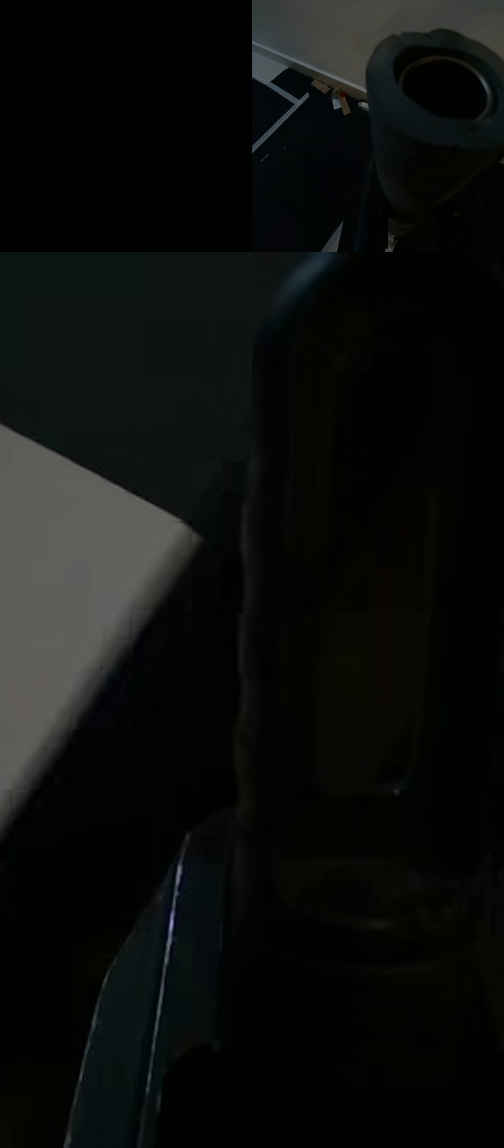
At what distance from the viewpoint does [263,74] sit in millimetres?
1052

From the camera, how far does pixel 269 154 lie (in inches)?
32.70

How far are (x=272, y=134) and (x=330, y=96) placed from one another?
0.869 ft

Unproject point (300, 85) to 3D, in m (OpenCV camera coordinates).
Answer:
(-0.335, -0.178, 0.963)

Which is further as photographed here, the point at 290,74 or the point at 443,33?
the point at 290,74

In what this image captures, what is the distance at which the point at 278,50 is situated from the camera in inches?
39.00

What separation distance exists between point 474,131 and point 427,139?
1.0 centimetres

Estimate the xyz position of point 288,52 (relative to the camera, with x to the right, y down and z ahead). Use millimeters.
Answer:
(-384, -316, 951)

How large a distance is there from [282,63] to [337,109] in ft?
1.388

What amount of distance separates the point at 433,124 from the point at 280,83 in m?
1.071

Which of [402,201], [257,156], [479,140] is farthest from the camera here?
[257,156]

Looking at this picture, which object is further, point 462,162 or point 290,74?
point 290,74

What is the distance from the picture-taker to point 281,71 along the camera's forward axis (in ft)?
3.397

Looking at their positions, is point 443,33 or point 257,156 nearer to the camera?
point 443,33

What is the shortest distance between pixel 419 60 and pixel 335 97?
840 millimetres

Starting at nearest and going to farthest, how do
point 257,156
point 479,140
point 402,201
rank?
point 479,140 → point 402,201 → point 257,156

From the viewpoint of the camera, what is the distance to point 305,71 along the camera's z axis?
3.168 feet

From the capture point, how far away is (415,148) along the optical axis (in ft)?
0.159

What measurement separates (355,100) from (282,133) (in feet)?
1.028

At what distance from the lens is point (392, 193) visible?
64 mm

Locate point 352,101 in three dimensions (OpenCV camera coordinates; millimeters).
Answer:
(-99, -97, 848)

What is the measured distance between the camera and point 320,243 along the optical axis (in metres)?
0.620

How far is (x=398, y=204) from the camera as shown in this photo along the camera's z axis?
0.218 ft
